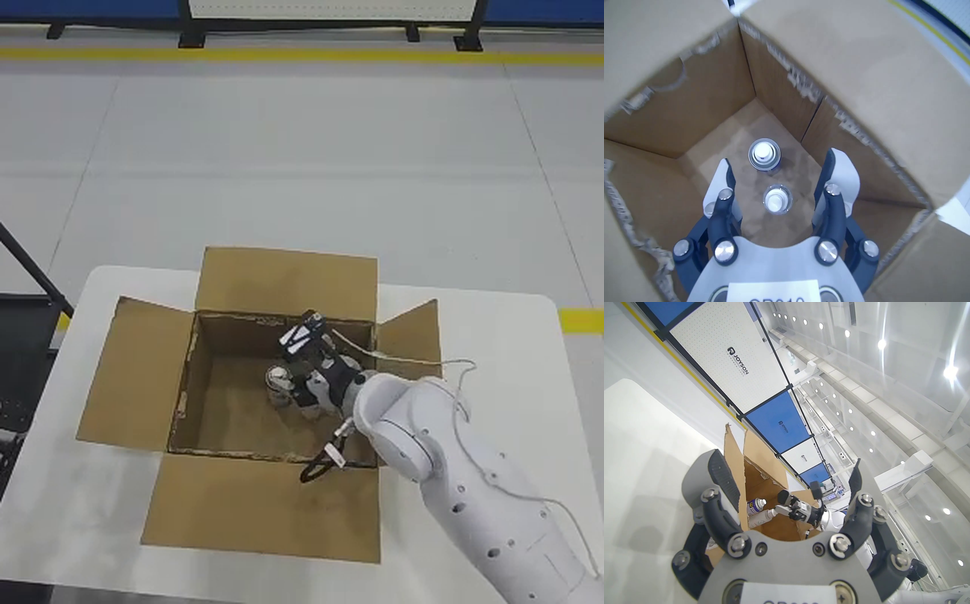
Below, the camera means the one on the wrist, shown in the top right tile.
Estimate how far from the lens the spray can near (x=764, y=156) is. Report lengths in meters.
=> 0.17 m
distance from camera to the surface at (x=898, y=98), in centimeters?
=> 12 cm
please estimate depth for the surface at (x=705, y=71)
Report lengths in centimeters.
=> 19 cm
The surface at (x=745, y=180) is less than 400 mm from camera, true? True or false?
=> True
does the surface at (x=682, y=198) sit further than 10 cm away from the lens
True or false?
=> True
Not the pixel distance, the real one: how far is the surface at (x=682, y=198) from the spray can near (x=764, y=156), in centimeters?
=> 16 cm
